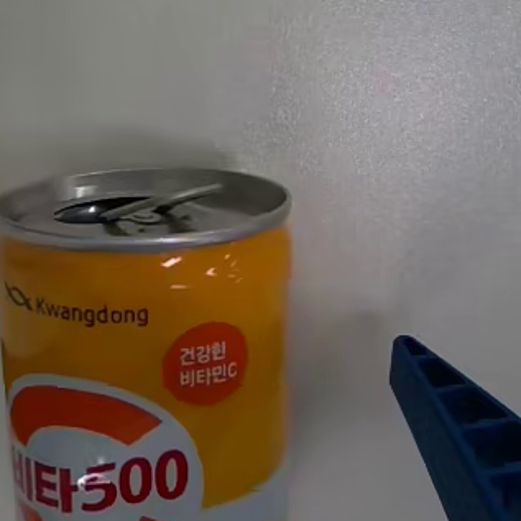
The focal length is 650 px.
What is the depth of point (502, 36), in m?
0.130
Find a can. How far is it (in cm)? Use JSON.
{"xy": [143, 359], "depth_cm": 9.5}
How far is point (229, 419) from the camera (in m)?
0.101
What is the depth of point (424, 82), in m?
0.133
